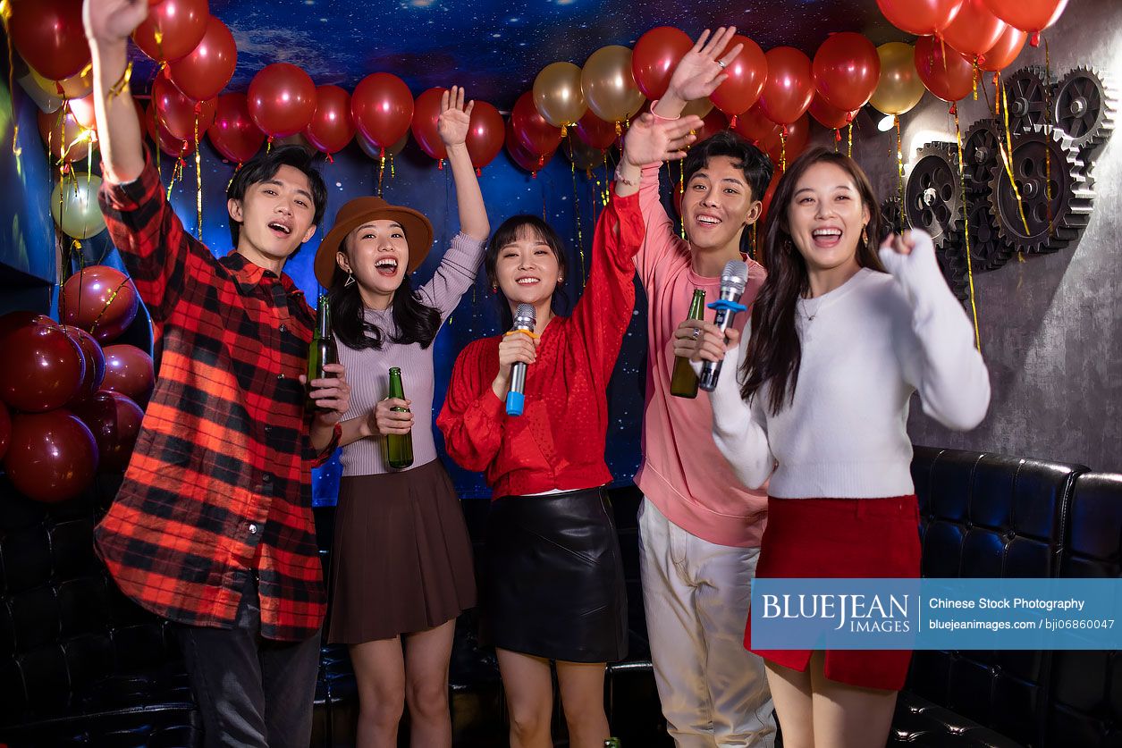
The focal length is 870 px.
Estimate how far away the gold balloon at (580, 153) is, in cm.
417.2
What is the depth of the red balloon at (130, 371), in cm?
338.3
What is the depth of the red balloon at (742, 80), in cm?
310.9
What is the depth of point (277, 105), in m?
3.26
